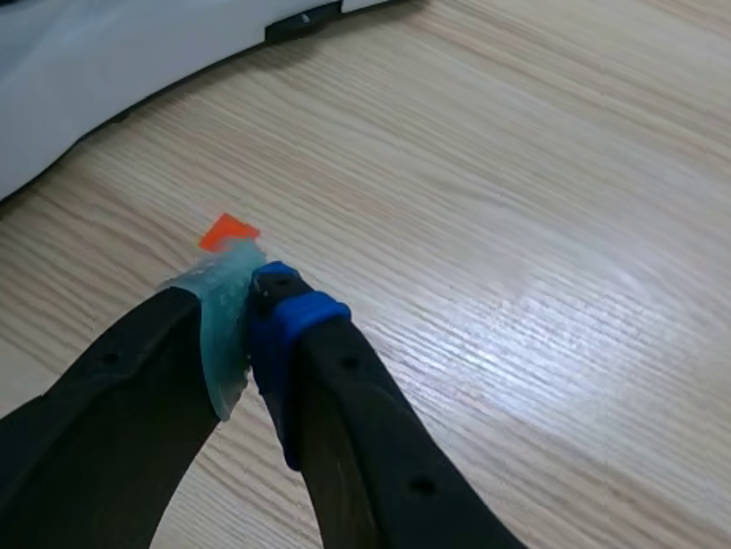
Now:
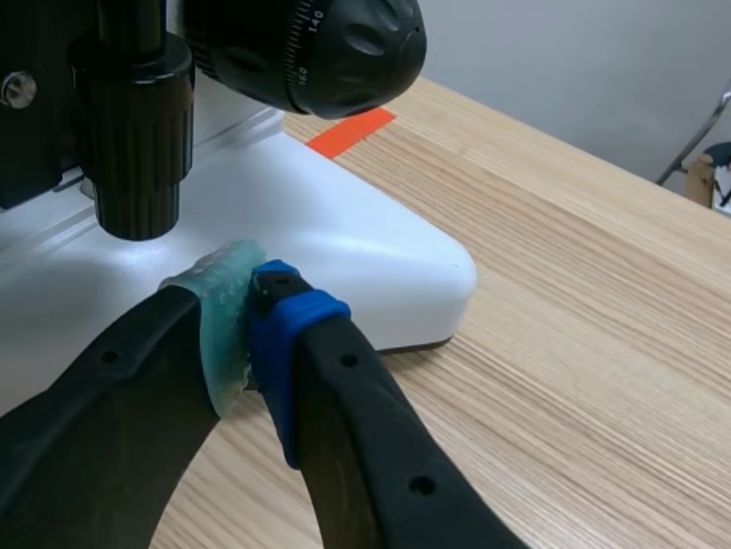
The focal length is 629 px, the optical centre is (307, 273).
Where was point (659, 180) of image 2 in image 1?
out of view
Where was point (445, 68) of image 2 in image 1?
out of view
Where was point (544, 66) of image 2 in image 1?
out of view
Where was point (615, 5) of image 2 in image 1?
out of view
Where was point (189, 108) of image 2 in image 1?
out of view
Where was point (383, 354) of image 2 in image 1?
[388, 8]
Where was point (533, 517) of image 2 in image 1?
[507, 103]
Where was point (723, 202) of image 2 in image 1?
out of view
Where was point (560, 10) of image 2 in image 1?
out of view
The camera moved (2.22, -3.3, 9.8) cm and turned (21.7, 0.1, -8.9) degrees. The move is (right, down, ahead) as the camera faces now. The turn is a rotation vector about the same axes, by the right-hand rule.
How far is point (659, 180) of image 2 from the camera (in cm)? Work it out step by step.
Match in image 1: out of view, so can't triangulate
Depth ~ 116.8 cm
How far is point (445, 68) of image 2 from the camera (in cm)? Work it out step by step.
Match in image 1: out of view, so can't triangulate
Depth ~ 120.4 cm
